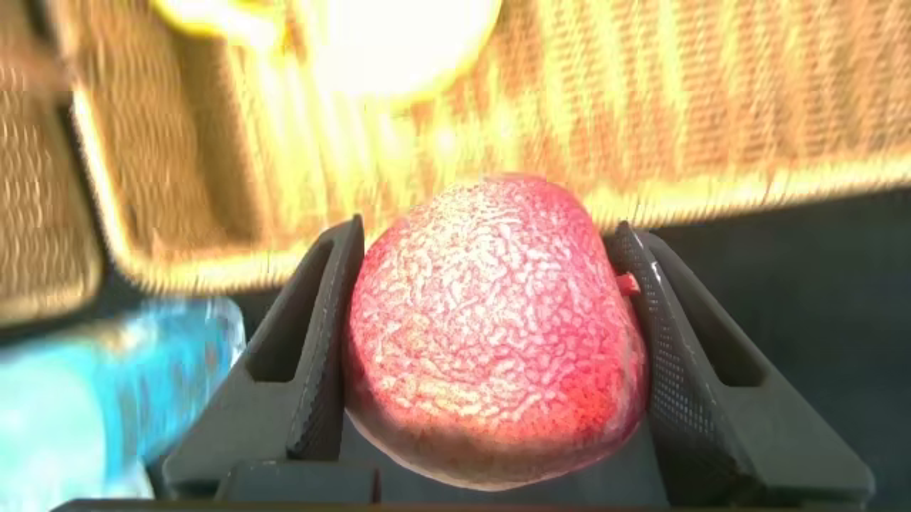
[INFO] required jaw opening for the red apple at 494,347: 2.4 inches
